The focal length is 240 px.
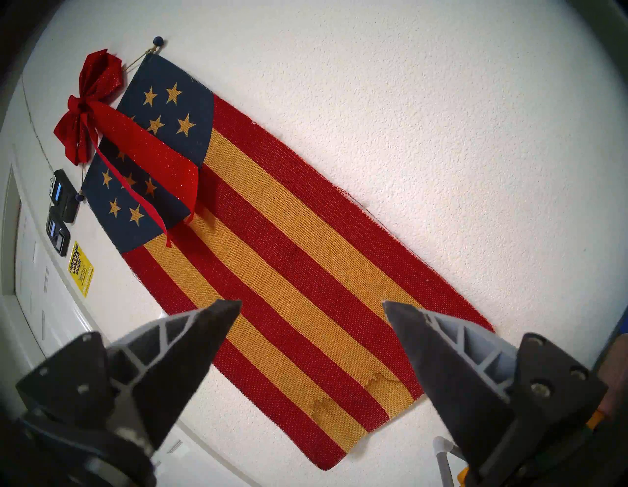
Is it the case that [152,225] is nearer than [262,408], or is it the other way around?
[262,408]

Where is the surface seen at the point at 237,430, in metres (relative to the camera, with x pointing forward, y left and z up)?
(0.410, 0.144, -0.362)

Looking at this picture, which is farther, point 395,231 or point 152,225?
point 152,225

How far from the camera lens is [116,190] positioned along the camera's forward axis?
0.410 meters

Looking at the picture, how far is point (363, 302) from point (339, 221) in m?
0.114

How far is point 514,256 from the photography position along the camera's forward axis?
0.273 metres

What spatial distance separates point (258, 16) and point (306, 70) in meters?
0.139

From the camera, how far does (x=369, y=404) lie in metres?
0.330

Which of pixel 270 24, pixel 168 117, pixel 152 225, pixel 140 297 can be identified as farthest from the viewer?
pixel 140 297

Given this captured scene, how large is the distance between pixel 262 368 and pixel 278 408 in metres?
0.069

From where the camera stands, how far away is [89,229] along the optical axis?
0.458m

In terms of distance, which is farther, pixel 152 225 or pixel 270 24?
pixel 152 225

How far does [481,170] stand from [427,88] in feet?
0.409

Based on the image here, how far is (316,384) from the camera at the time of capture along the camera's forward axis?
1.144 ft

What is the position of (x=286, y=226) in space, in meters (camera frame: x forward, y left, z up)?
(0.331, 0.035, 0.021)

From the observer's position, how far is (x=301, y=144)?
12.75 inches

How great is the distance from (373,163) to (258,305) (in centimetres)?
26.0

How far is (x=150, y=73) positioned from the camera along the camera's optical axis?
1.200 ft

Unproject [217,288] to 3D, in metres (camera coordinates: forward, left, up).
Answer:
(0.372, 0.150, -0.074)

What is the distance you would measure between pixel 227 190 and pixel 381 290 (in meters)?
0.260

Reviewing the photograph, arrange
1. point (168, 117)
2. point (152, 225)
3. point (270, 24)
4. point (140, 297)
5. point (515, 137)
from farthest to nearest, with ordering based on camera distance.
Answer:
point (140, 297)
point (152, 225)
point (168, 117)
point (270, 24)
point (515, 137)

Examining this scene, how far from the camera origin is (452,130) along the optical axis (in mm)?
276

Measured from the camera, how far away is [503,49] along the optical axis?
0.789 ft
